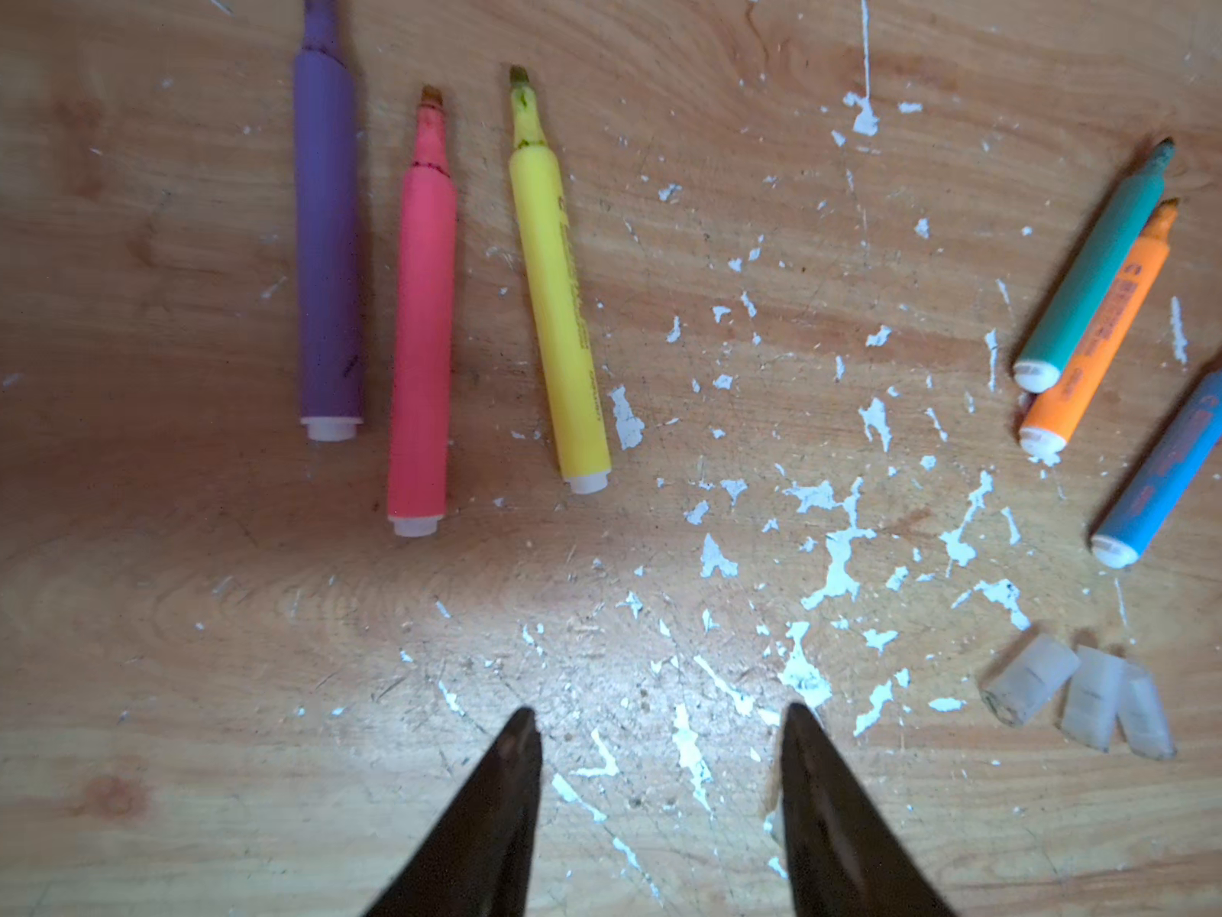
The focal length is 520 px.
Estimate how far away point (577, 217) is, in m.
0.170
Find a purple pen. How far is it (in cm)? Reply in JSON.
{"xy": [320, 74], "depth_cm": 14.1}
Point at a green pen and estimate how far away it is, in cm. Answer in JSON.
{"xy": [1058, 332], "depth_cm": 20.1}
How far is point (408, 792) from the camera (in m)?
0.159
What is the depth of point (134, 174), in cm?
14.2
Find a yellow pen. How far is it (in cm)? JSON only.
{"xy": [585, 463], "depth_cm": 15.9}
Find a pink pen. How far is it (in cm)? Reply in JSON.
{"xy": [427, 215], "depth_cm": 14.7}
